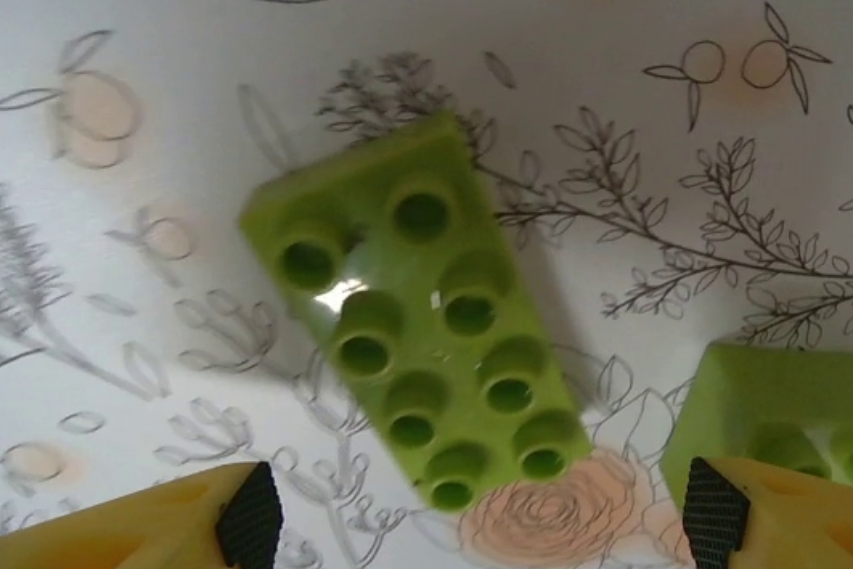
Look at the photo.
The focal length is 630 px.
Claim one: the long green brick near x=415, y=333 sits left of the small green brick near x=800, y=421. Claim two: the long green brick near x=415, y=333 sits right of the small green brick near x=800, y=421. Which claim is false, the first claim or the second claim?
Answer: the second claim
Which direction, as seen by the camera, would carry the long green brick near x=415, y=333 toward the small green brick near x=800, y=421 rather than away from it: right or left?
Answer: right
